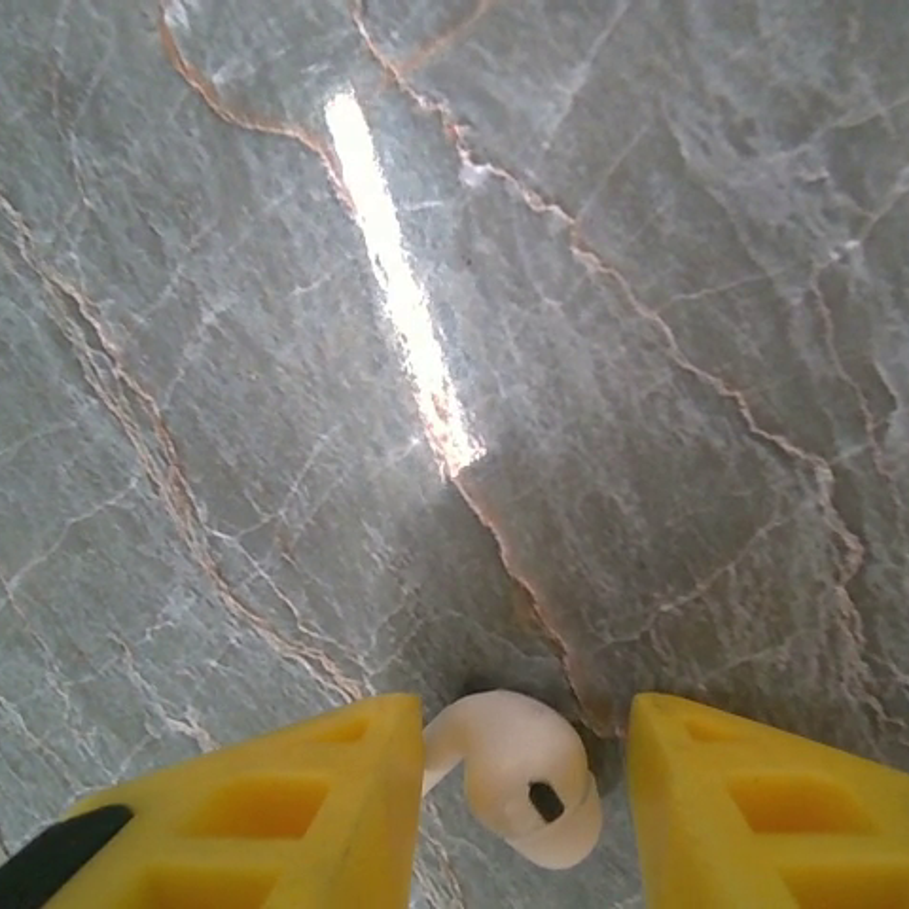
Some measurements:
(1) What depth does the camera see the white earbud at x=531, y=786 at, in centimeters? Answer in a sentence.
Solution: Relative to the camera, the white earbud at x=531, y=786 sits at a depth of 8.3 cm.
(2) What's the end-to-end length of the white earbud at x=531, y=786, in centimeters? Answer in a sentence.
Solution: Taking its longest dimension, the white earbud at x=531, y=786 measures about 2.5 cm.
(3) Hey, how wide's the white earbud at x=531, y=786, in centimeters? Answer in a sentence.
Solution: The estimated width of the white earbud at x=531, y=786 is 1.5 cm.
